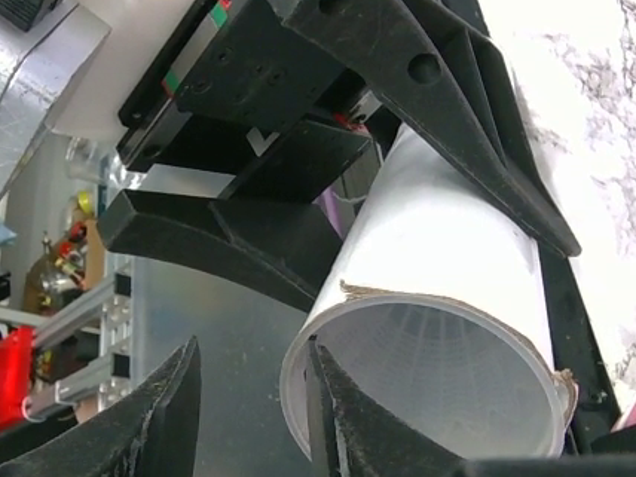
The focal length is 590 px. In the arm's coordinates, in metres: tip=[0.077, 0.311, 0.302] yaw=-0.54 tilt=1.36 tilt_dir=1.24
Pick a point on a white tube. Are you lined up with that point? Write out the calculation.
White tube: pixel (440, 333)
Spot straight below the gripper: (615, 445)
Error right in the picture ≈ 0.023 m (measured in the arm's xy plane; from this camera angle, the point appears left of the landing spot)
Error up in the picture ≈ 0.013 m
Picture right, in the arm's axes = (cos(yaw), sin(yaw)) = (cos(-0.54), sin(-0.54)) = (0.858, -0.514)
Picture up, in the arm's axes = (-sin(yaw), cos(yaw)) = (0.514, 0.858)
Move = error right × picture right + error up × picture up = 0.023 × (0.858, -0.514) + 0.013 × (0.514, 0.858) = (0.026, -0.001) m
Target = tip + move = (0.077, 0.311) + (0.026, -0.001) = (0.103, 0.310) m
Distance to move = √(0.026² + (-0.001)²) = 0.026 m
Lined up (within 0.02 m)? 0.026 ≥ 0.02, so no
